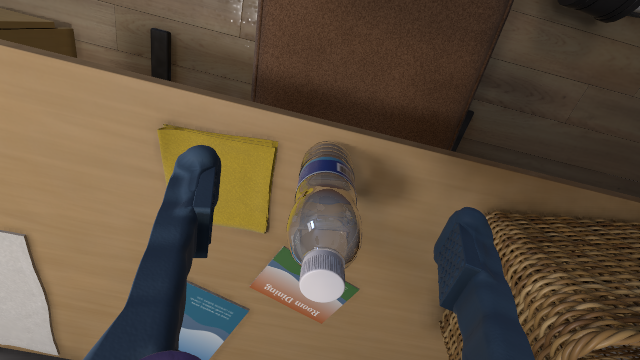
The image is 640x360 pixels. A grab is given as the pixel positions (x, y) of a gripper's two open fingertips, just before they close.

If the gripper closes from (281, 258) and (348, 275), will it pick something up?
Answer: Yes

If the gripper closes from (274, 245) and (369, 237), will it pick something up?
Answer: Yes

